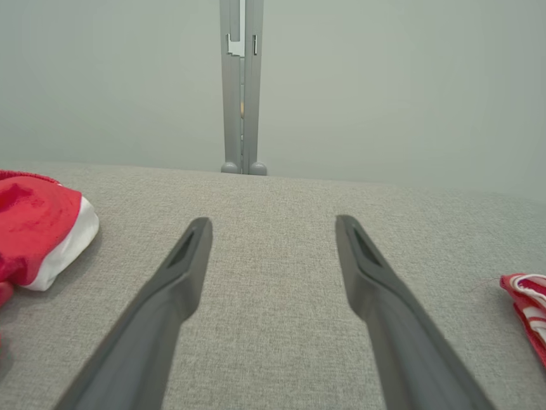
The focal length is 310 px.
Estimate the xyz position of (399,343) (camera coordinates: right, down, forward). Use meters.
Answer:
(0.026, 0.029, 0.067)

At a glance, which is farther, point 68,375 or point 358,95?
point 358,95

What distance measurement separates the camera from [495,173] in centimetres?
72.2

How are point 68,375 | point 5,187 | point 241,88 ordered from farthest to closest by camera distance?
point 241,88, point 5,187, point 68,375

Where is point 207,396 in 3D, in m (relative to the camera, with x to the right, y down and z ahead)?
(-0.035, 0.103, 0.168)

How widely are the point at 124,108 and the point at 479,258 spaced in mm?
662

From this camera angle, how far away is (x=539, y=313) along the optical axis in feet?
0.687

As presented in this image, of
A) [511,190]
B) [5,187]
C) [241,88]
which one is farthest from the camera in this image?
[511,190]

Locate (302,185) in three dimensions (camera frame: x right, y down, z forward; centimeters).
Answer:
(3.6, -2.5, 38.9)

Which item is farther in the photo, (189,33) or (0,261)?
(189,33)

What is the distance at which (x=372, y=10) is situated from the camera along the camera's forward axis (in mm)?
552

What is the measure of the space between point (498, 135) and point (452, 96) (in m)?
0.147

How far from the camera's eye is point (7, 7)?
0.536m

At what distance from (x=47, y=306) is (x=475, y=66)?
29.46 inches

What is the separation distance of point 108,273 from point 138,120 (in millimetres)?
514

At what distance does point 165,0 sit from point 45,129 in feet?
1.286

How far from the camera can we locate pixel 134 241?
26.4 cm

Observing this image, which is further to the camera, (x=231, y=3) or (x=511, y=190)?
(x=511, y=190)

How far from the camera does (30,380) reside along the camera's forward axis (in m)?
0.164

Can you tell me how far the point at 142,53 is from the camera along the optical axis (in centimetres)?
58.5

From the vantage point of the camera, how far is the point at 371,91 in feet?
2.056

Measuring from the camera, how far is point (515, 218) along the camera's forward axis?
0.362 m

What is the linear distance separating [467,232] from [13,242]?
0.384 metres
